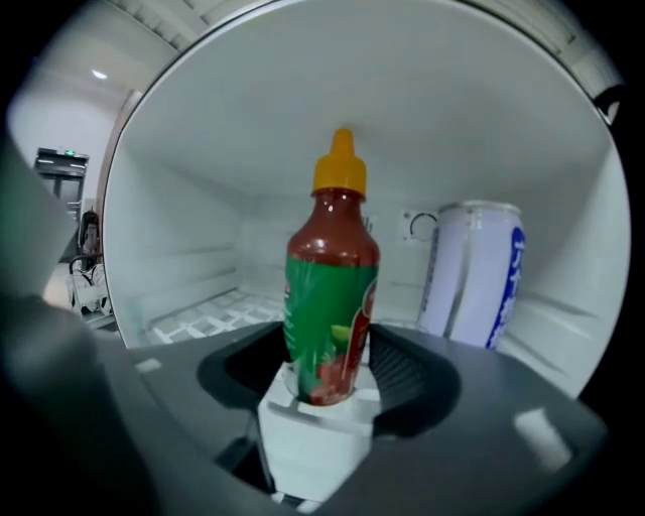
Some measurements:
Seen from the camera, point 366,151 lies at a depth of 10.6 centimeters.
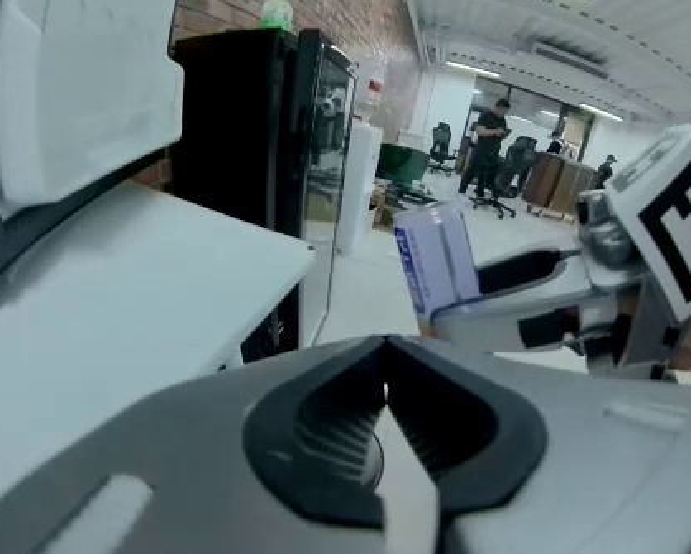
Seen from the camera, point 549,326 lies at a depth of 10.5 centimeters.
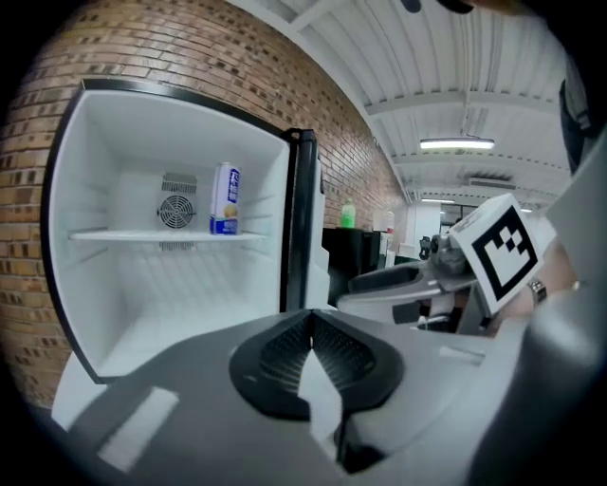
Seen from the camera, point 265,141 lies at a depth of 24.0 centimeters.
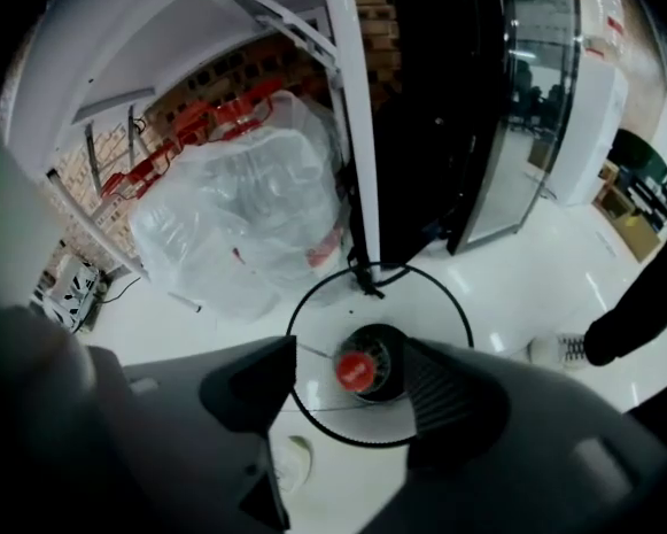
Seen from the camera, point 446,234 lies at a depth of 48.7 centimeters.
